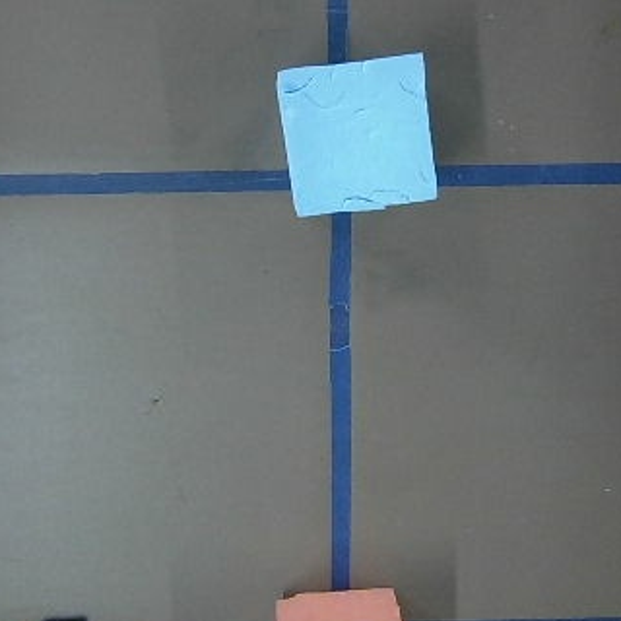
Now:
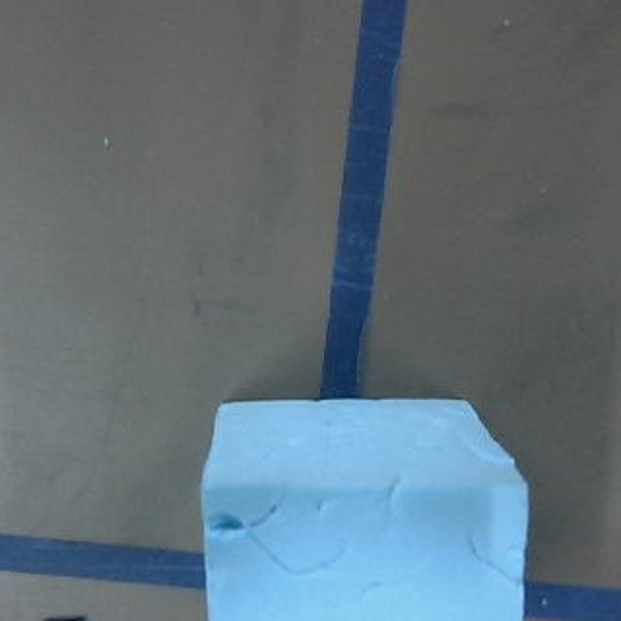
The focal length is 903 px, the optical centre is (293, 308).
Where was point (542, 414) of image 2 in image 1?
[444, 70]
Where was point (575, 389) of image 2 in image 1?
[459, 54]
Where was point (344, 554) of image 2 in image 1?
[344, 97]
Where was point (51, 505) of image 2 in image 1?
[194, 151]
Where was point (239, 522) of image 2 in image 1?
[296, 88]
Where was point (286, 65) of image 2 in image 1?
out of view
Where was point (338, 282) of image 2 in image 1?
[330, 10]
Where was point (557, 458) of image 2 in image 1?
[455, 94]
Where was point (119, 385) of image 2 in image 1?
[223, 80]
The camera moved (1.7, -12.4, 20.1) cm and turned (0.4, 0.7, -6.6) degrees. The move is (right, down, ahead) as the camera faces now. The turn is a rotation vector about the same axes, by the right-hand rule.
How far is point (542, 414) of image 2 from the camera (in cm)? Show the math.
Same point in image 1: (444, 70)
Lens distortion: small
Without the rotation = (444, 70) rotated by (-0.4, -0.7, 6.6) degrees = (458, 95)
Shift in y = 95 - 414 = -319 px
Pixels from centre = 95 - 308 = -213 px
Depth = (focal length × move down - pixels from centre × move ahead) / shift = (903 × (-12.4) - (-213) × 20.1) / (-319) = (-11197.2 - (-4281.3)) / (-319) = -6915.9 / (-319) = 21.7 cm
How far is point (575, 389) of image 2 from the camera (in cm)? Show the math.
Same point in image 1: (459, 54)
Lens distortion: small
Without the rotation = (459, 54) rotated by (-0.4, -0.7, 6.6) degrees = (475, 81)
Shift in y = 81 - 389 = -308 px
Pixels from centre = 81 - 308 = -227 px
Depth = (focal length × move down - pixels from centre × move ahead) / shift = (903 × (-12.4) - (-227) × 20.1) / (-308) = (-11197.2 - (-4562.7)) / (-308) = -6634.5 / (-308) = 21.5 cm
